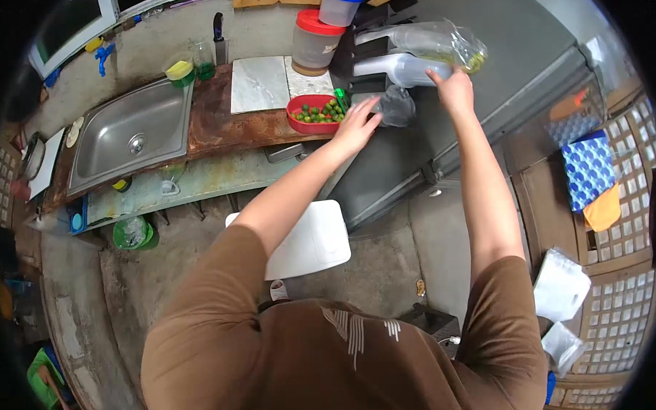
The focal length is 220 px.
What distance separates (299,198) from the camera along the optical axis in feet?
1.253

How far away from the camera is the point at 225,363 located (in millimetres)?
128

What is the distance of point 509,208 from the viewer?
0.253 meters

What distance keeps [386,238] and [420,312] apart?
0.761 m

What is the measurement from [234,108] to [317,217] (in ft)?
2.265

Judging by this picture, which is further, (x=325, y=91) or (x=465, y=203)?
(x=325, y=91)

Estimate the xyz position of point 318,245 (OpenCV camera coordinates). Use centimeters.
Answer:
(-5.0, 20.3, 110.4)

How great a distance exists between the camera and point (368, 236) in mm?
1665

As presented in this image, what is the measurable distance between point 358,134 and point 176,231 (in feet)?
5.034

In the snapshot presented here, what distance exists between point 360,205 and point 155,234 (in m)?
1.461

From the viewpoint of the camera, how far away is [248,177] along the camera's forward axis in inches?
37.63

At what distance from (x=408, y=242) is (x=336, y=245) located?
2.908 ft

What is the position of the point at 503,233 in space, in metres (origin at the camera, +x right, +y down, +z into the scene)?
(0.254, 0.036, 0.246)

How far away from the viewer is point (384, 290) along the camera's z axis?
62.16 inches

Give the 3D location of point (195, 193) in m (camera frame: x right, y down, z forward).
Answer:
(-0.595, -0.060, 0.873)

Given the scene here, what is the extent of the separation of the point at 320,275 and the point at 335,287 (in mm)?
146

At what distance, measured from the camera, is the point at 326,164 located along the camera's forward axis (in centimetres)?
40.8

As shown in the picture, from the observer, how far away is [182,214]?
52.58 inches

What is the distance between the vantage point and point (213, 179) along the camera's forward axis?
3.014ft
